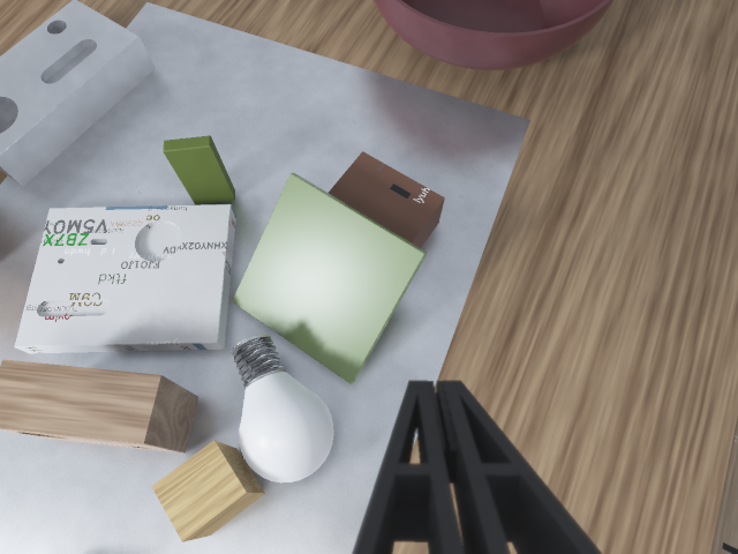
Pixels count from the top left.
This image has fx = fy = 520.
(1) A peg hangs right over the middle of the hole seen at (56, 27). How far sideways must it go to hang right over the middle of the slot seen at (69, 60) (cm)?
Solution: 4.0 cm
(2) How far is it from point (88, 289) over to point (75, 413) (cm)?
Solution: 10.5 cm
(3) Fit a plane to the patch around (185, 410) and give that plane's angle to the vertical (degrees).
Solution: 0°
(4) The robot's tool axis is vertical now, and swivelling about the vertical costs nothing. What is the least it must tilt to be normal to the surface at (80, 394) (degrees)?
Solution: 0°
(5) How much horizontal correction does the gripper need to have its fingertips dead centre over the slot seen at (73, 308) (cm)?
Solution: 22.6 cm
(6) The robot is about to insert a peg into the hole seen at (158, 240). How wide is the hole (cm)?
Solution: 3.2 cm
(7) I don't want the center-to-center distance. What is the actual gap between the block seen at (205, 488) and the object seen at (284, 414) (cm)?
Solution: 0.5 cm
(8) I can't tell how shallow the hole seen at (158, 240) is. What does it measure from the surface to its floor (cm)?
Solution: 0.5 cm
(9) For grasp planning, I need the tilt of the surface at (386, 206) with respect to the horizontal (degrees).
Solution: 0°
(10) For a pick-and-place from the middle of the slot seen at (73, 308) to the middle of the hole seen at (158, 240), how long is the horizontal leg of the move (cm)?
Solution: 6.8 cm
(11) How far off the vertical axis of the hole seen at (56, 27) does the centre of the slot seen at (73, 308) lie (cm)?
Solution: 23.6 cm
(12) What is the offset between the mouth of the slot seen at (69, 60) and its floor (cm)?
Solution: 0.7 cm
